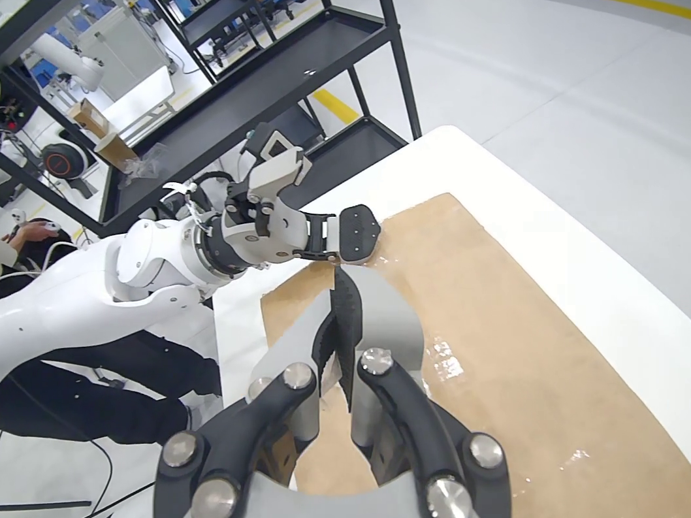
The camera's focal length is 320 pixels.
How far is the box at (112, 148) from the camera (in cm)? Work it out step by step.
Actual size ≈ 8.5 cm
Edge pixels: (101, 138), (126, 161)
Size in the image = √((126 - 101)² + (161 - 138)²) = 34 px
Distance = focal length · actual size / size in the image = 320 · 8.5 / 34 = 80.0 cm
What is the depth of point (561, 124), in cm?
120.4
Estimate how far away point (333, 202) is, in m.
0.63
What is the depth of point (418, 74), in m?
1.74
